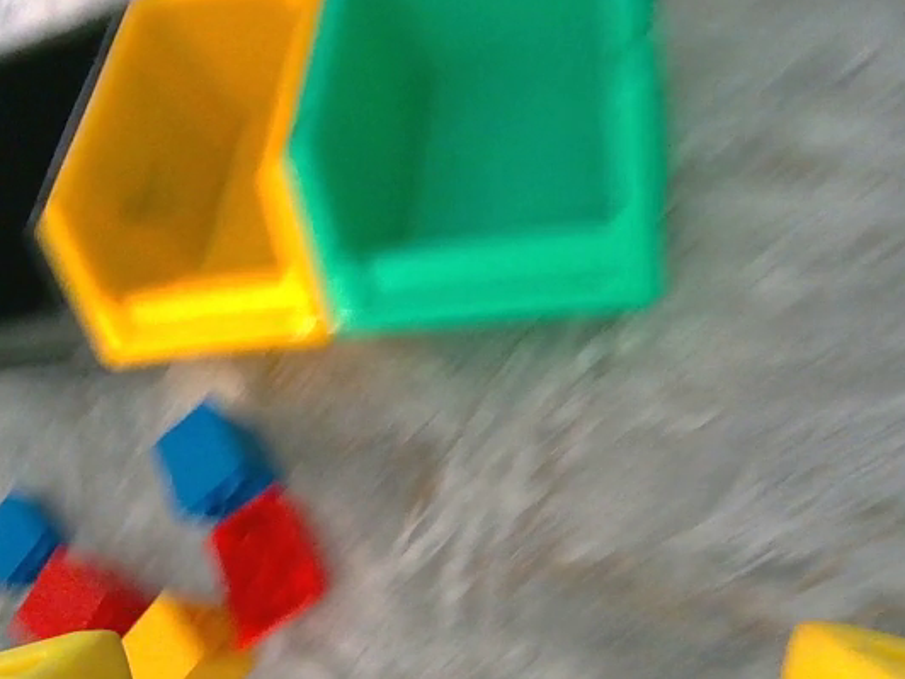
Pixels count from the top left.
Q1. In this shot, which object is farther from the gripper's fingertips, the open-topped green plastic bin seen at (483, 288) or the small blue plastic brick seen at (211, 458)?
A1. small blue plastic brick

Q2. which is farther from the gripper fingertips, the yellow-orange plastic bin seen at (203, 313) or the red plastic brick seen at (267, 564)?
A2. yellow-orange plastic bin

